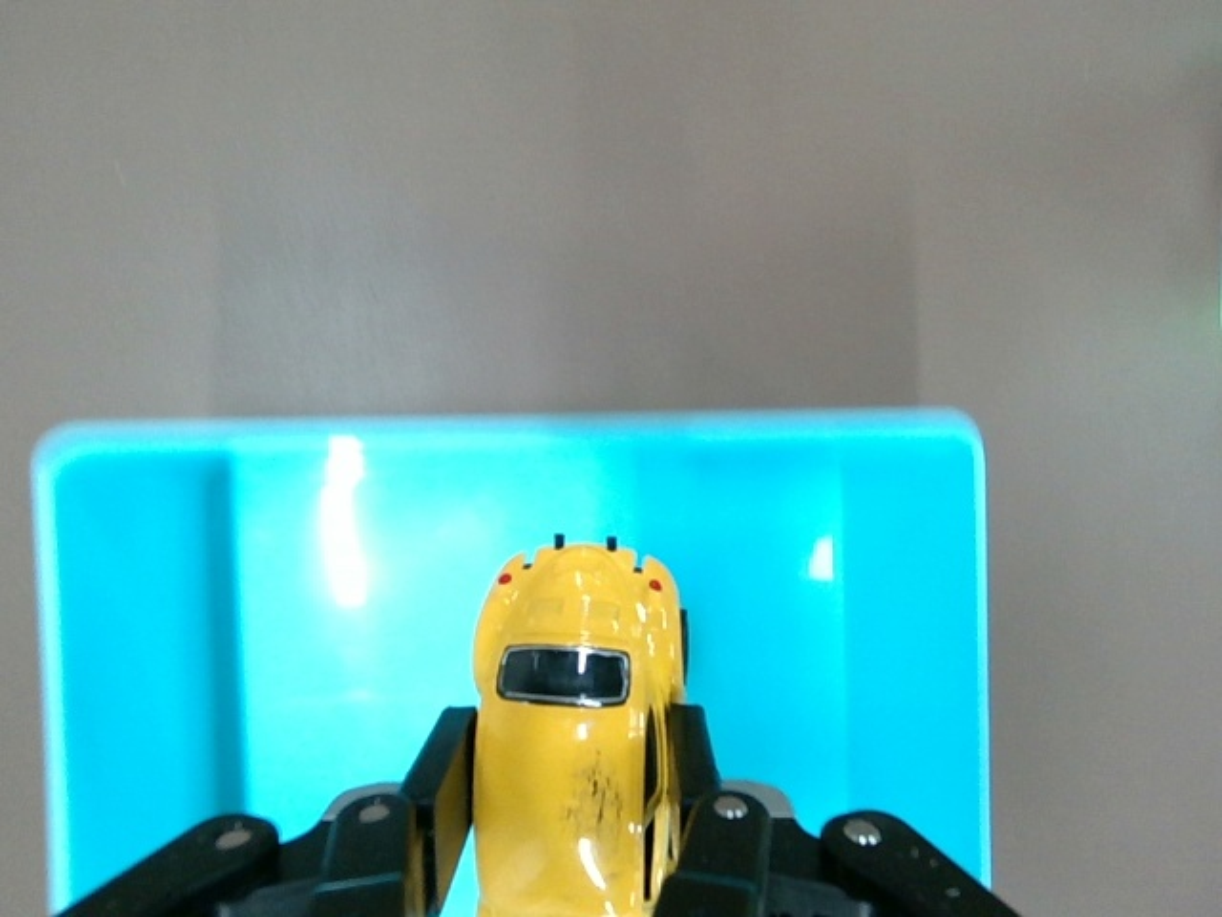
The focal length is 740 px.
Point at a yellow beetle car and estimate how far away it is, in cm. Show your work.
Location: (579, 635)
Opposite edges: (476, 726), (665, 726)
Apparent size = 665 - 476 = 189 px
Real size ≈ 3.7 cm
Depth = focal length * real size / apparent size = 740 * 3.7 / 189 = 14.5 cm
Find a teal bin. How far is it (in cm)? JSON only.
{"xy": [260, 591], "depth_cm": 33.0}
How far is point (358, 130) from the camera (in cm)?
33.7
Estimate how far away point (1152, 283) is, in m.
0.40
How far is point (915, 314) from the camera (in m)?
0.38
